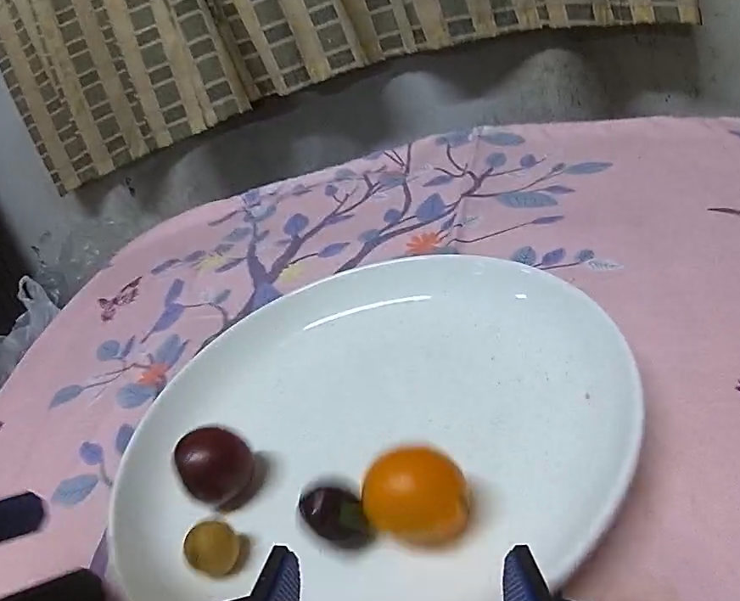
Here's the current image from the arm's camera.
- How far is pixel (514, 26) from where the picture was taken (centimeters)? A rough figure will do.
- 81 cm from the camera.
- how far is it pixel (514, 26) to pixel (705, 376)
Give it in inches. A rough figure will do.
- It comes to 32 in.
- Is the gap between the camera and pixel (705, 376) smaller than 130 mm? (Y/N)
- N
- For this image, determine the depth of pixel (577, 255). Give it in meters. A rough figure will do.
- About 0.33 m.
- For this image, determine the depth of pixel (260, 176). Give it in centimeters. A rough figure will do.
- I'd estimate 114 cm.
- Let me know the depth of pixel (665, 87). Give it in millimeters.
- Maybe 823 mm.
